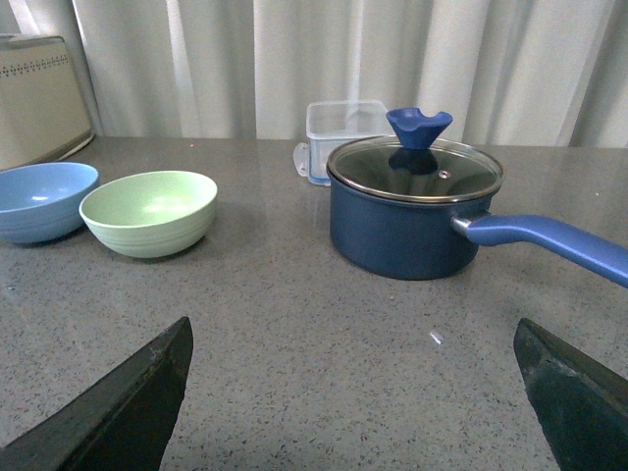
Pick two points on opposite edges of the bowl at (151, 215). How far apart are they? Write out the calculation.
True span ≈ 12.8 cm
Opposite edges: (80, 214), (214, 214)
Apparent span = 214 − 80 = 134 px
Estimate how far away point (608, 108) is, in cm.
71.3
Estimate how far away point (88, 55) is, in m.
0.697
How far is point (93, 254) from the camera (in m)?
0.414
